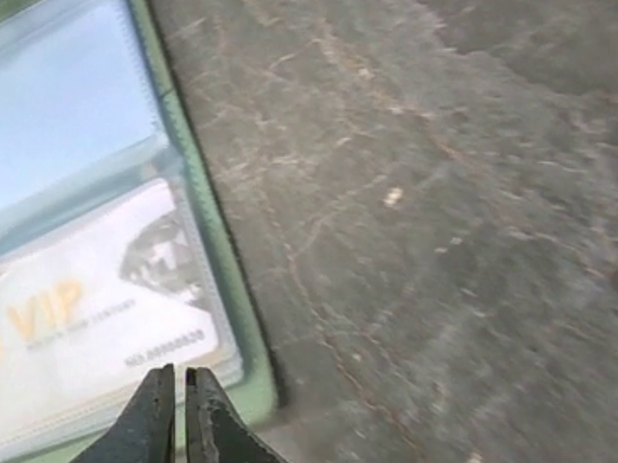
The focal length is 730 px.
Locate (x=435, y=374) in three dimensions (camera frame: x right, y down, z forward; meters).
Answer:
(0.032, 0.038, 0.198)

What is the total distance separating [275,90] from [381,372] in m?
0.086

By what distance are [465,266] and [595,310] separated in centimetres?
3.2

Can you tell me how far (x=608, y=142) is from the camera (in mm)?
198

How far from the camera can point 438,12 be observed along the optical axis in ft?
0.693

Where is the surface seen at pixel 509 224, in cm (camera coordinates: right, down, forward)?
(5.0, -0.1, 20.0)

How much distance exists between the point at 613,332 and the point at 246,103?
11.5cm

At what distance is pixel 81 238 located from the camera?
21.2 centimetres

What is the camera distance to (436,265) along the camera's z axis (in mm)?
202

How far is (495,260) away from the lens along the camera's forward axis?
7.83 inches

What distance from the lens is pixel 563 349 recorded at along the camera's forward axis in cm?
19.3

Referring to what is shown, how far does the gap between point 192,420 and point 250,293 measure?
0.103 m

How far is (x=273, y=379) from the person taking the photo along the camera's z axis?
20.5cm

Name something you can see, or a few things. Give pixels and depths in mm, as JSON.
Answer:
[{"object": "white credit card", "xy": [85, 313], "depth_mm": 206}]

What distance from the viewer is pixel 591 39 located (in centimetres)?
20.2

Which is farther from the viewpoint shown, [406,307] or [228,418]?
[406,307]

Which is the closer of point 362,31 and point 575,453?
point 575,453

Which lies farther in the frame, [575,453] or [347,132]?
[347,132]
